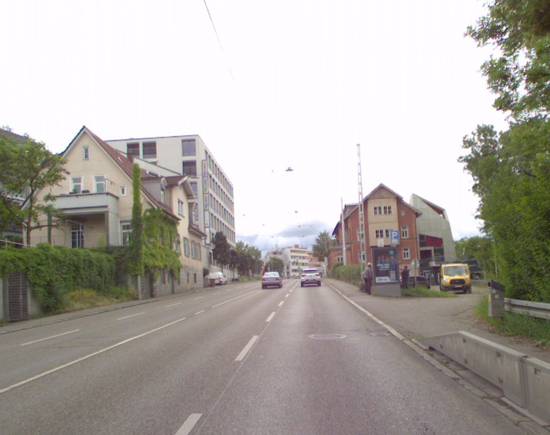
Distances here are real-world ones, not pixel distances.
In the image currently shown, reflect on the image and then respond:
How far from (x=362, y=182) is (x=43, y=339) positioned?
809 inches

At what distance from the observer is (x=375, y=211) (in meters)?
71.5

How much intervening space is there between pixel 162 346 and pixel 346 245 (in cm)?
6444

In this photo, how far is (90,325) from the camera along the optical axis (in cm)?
1656

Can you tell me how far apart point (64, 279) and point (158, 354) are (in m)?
19.2

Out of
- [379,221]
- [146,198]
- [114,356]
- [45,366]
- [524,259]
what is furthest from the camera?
[379,221]

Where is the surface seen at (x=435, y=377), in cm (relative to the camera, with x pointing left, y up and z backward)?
(-229, -225, -637)

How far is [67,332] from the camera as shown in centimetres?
1408

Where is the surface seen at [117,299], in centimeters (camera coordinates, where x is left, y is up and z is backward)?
(971, -515, -2935)

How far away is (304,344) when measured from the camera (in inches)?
369

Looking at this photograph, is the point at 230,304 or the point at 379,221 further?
the point at 379,221

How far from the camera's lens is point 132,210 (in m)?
38.0

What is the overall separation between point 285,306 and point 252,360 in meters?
11.7

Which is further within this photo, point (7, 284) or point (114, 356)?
point (7, 284)

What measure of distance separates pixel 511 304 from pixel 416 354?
316 centimetres

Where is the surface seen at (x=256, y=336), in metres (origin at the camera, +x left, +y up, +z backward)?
(0.40, -2.70, -10.54)

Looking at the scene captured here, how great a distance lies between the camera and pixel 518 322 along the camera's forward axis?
351 inches

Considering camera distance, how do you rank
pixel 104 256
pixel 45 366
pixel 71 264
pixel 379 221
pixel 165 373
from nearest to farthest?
pixel 165 373
pixel 45 366
pixel 71 264
pixel 104 256
pixel 379 221

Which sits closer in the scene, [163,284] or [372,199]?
[163,284]

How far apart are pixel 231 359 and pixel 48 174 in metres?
35.6

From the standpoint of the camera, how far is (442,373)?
6.42m

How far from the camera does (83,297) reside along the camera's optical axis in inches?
1035

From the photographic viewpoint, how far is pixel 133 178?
130 ft
